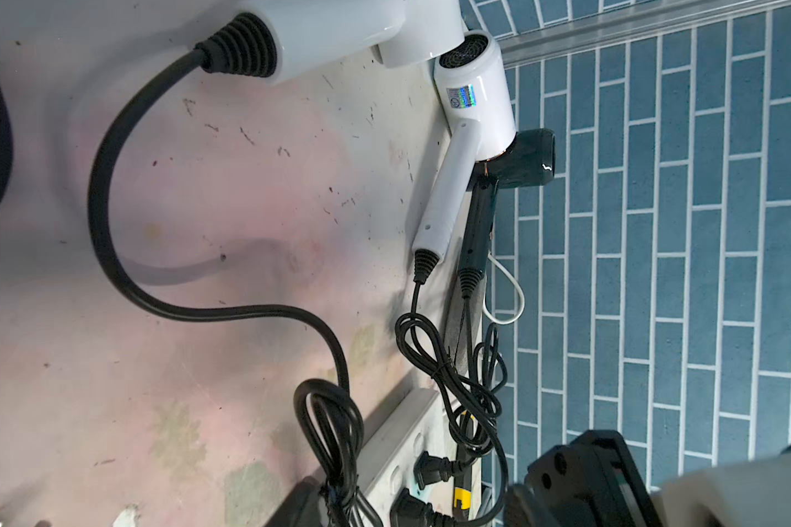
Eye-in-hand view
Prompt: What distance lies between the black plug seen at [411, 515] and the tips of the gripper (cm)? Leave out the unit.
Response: 21.0

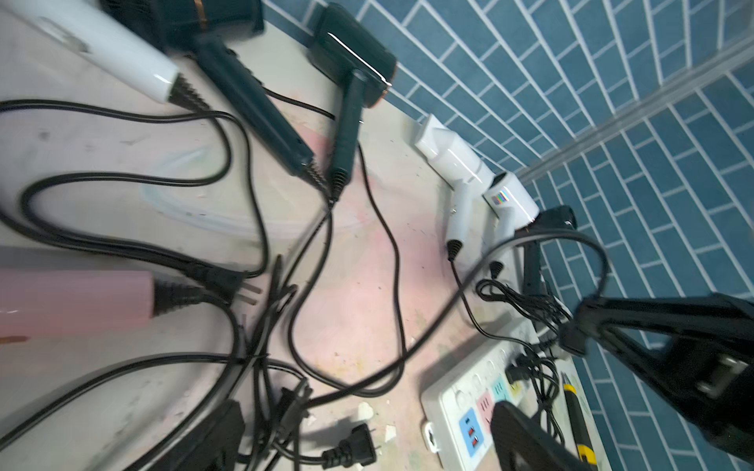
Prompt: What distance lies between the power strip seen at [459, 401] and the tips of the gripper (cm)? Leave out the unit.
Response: 23.3

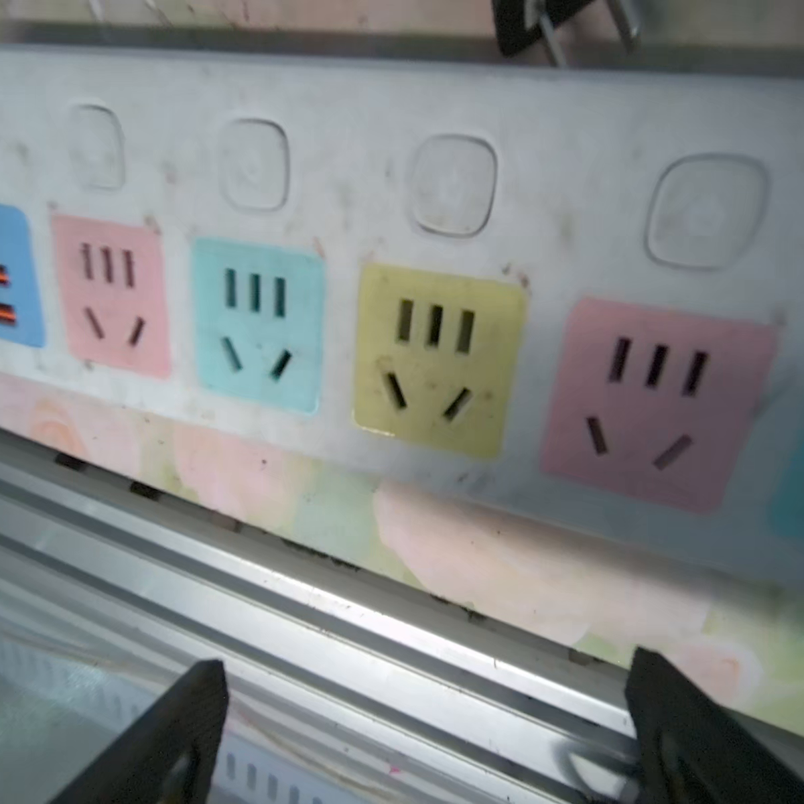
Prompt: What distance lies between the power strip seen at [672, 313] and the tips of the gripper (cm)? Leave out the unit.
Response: 8.3

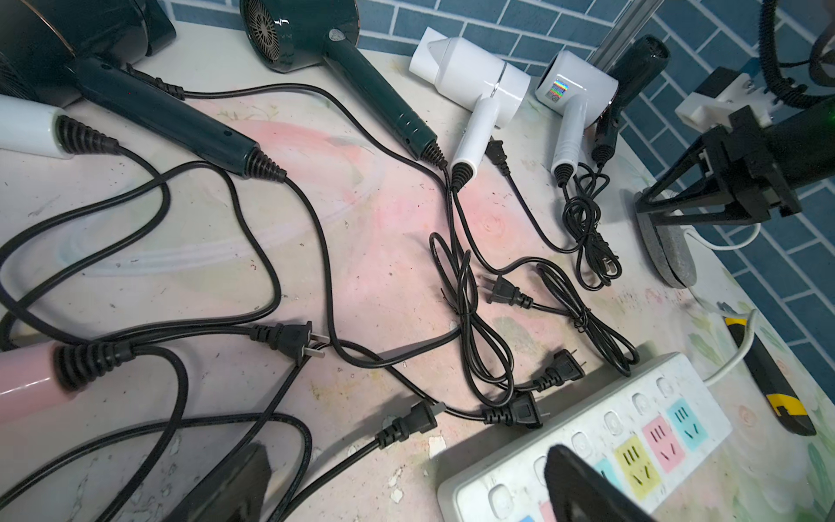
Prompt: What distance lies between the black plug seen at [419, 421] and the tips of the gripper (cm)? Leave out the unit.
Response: 10.7

